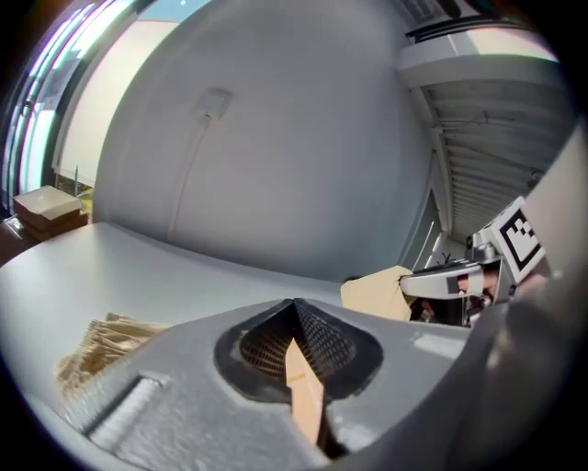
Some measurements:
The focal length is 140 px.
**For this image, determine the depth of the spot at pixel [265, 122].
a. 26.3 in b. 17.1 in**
b

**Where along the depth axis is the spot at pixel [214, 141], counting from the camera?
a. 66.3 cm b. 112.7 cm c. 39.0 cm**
c

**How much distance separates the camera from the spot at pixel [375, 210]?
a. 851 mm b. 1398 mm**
a

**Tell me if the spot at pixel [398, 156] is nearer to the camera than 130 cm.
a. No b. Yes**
b

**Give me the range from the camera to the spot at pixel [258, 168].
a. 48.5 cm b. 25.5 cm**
a

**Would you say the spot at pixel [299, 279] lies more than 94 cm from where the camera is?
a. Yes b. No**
b

